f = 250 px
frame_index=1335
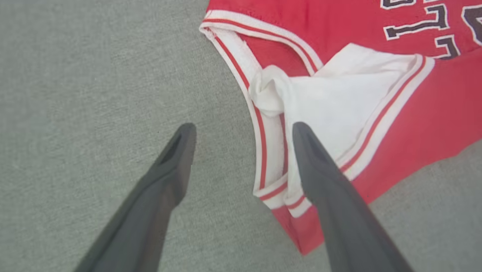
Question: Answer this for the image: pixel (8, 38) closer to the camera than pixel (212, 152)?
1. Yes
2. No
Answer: 2.

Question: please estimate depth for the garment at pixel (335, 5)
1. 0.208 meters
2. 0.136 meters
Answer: 1.

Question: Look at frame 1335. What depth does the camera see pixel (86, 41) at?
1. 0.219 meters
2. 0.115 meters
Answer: 1.

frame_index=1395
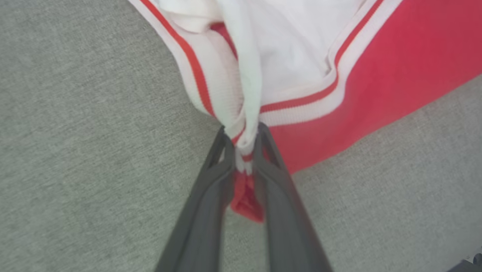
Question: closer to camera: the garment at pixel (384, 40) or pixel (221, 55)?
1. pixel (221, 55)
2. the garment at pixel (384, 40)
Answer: 1.

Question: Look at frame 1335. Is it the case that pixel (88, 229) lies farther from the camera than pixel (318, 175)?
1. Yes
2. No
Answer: 1.

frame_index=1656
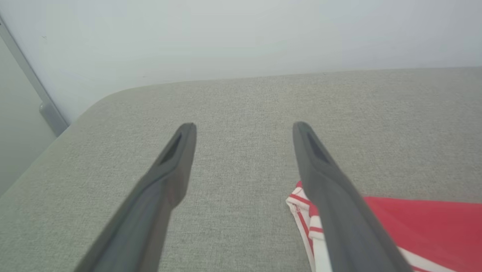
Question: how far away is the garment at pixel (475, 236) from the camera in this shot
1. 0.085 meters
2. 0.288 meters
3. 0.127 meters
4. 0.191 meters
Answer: 4.

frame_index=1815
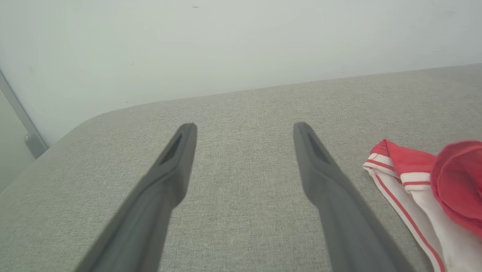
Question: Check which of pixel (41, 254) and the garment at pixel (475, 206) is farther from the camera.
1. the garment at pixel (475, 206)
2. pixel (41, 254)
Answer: 2.

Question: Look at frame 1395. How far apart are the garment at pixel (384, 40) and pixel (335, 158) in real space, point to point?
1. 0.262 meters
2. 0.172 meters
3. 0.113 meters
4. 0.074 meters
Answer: 4.

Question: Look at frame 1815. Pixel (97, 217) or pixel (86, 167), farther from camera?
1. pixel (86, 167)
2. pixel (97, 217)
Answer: 1.

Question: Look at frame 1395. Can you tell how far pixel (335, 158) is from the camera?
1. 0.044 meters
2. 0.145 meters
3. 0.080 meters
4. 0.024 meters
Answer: 2.

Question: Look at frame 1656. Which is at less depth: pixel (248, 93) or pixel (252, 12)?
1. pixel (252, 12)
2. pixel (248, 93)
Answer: 2.

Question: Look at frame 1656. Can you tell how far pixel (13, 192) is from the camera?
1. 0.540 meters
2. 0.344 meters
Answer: 2.

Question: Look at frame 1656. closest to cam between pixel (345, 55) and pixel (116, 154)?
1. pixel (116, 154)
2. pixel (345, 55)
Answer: 1.

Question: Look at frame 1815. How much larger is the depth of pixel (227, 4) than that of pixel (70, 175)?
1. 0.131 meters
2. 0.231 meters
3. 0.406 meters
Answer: 2.

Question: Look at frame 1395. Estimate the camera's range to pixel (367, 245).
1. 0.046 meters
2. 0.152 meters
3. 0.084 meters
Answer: 2.

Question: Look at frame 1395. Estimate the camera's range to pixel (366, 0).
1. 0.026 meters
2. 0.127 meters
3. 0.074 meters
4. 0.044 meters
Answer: 2.

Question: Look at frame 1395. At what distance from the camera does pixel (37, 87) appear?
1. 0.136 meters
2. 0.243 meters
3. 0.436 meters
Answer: 1.

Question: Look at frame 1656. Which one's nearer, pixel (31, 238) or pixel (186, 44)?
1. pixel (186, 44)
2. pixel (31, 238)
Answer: 2.

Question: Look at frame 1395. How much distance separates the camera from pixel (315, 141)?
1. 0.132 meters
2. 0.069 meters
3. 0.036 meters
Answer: 1.

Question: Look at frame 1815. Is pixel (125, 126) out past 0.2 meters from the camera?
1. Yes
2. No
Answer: 1.

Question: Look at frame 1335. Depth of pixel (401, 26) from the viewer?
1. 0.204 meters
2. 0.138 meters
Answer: 1.

